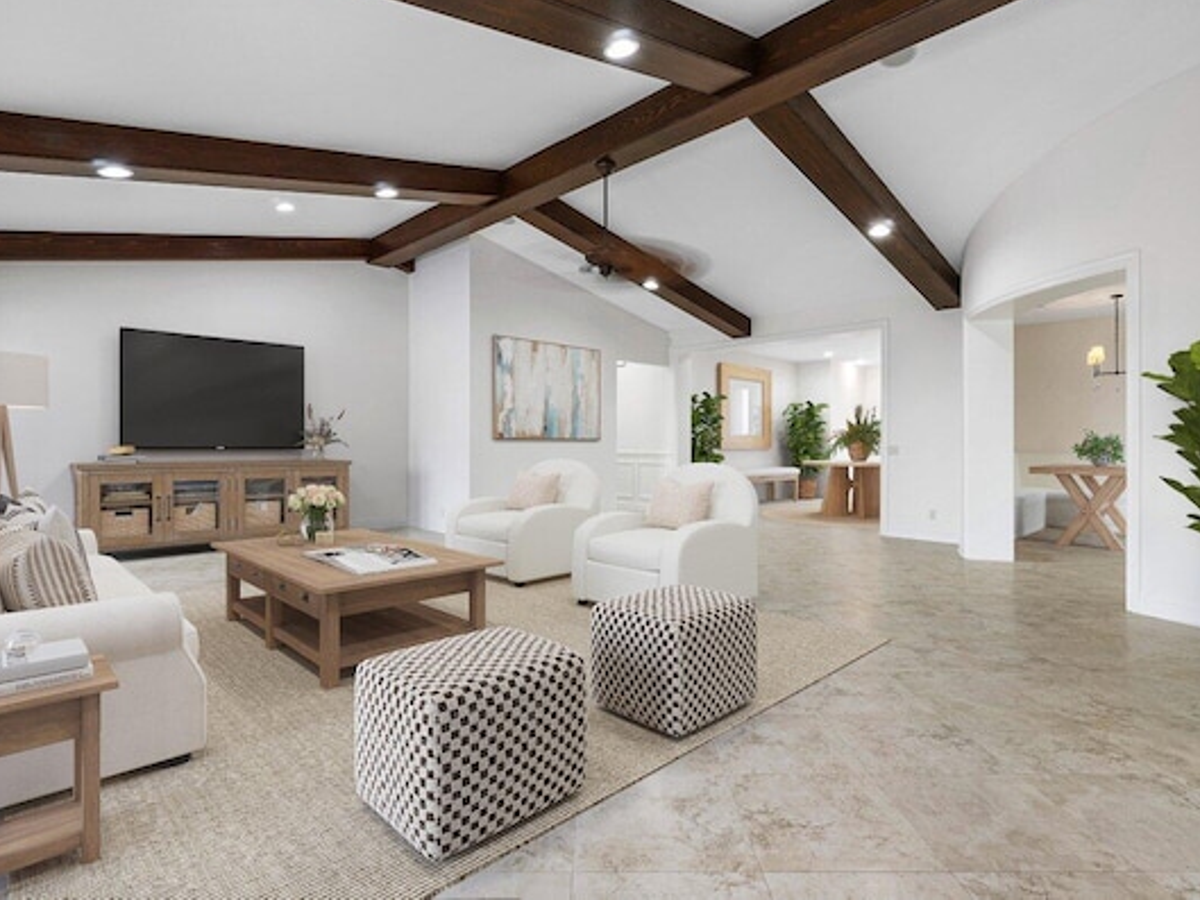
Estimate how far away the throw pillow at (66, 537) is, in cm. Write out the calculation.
Edges: (38, 522), (89, 564)
True span ≈ 24.2 cm
Apparent span = √((89 - 38)² + (564 - 522)²) = 66 px
Focal length ≈ 710 px
Depth = focal length · true span / apparent span = 710 · 24.2 / 66 = 260.3 cm
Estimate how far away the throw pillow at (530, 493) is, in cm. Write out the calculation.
Edges: (511, 491), (559, 491)
True span ≈ 35.3 cm
Apparent span = 559 - 511 = 48 px
Depth = focal length · true span / apparent span = 710 · 35.3 / 48 = 522.1 cm
